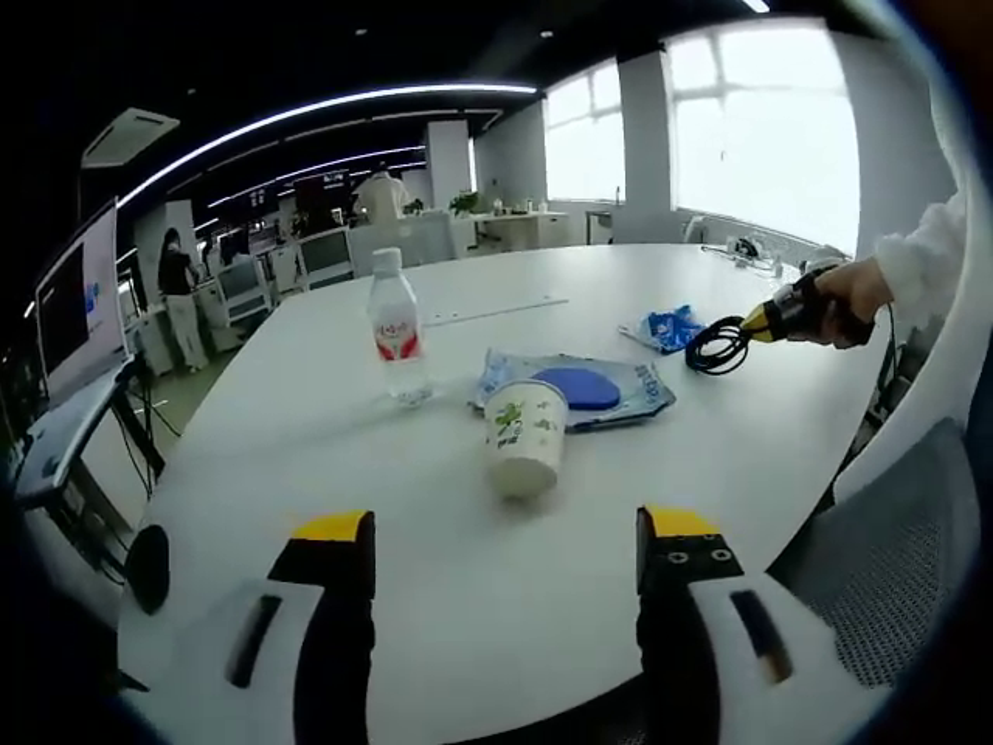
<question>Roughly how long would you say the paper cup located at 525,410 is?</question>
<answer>3.8 in.</answer>
